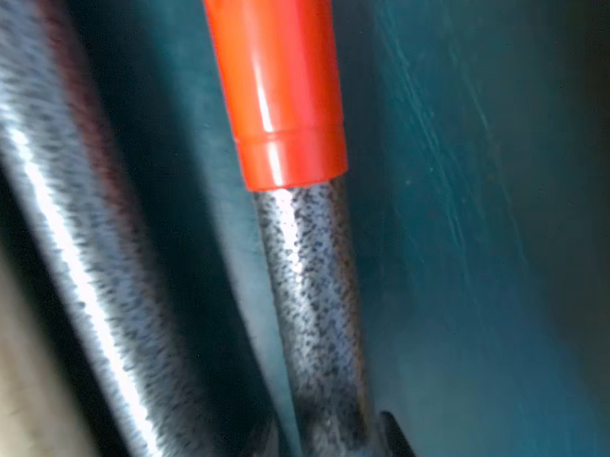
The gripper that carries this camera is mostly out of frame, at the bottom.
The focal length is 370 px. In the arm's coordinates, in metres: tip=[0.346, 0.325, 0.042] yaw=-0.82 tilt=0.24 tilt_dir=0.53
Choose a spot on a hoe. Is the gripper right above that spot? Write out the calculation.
Hoe: pixel (300, 275)
Where the gripper would land: (318, 453)
Gap right in the image ~ -0.005 m
Gap up in the image ~ 0.044 m
Image right, in the arm's axes = (cos(yaw), sin(yaw)) = (cos(-0.82), sin(-0.82)) = (0.682, -0.731)
Image up, in the arm's axes = (-sin(yaw), cos(yaw)) = (0.731, 0.682)
Move = gap right * image right + gap up * image up = -0.005 * (0.682, -0.731) + 0.044 * (0.731, 0.682) = (0.029, 0.034) m
Target = tip + move = (0.346, 0.325) + (0.029, 0.034) = (0.375, 0.359) m
Length of the move = sqrt(0.029**2 + 0.034**2) = 0.045 m
Lined up (within 0.02 m)? 0.045 >= 0.02, so no
